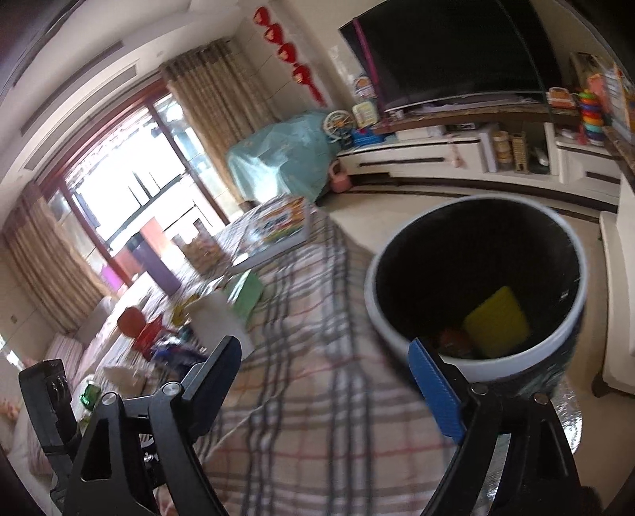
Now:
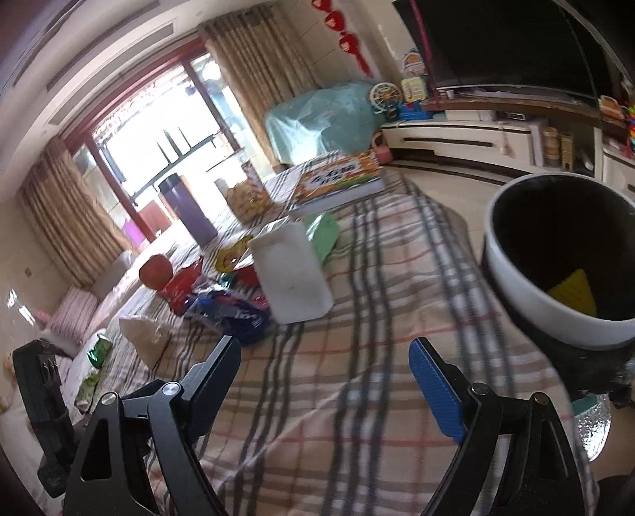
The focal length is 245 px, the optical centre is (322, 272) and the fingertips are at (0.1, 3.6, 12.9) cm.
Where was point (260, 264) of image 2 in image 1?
[195, 324]
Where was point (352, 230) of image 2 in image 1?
[274, 284]
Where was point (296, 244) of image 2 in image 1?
[216, 308]
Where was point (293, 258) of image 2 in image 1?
[214, 320]
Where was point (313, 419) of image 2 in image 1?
[233, 436]
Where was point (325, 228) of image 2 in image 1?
[249, 286]
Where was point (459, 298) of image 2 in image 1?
[334, 344]
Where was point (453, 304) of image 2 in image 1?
[328, 349]
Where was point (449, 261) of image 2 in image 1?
[331, 312]
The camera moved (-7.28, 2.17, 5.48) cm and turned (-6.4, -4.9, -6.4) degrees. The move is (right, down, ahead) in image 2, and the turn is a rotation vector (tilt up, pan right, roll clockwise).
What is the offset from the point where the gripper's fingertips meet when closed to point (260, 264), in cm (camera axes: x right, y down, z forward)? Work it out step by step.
Match in image 1: (195, 324)
Lens distortion: too large to triangulate
Estimated depth ≈ 20.6 cm
Right of the camera ≈ -5.4 cm
Down from the camera ≈ -0.7 cm
From the fingertips = (right, down, depth) - fingertips = (-5.4, -0.7, 20.6) - (0.1, 3.6, 12.9) = (-5.5, -4.3, 7.7) cm
Would the fingertips close on that exact spot? no
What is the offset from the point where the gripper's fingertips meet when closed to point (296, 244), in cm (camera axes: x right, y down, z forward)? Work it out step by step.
Match in image 1: (216, 308)
Lens distortion: too large to triangulate
Estimated depth ≈ 19.2 cm
Right of the camera = (x - centre x) · depth / focal length = (296 - 322) · 19.2 / 245 = -2.0 cm
Down from the camera = (y - centre y) · depth / focal length = (244 - 272) · 19.2 / 245 = -2.2 cm
From the fingertips = (right, down, depth) - fingertips = (-2.0, -2.2, 19.2) - (0.1, 3.6, 12.9) = (-2.1, -5.8, 6.3) cm
Would the fingertips close on that exact spot? no
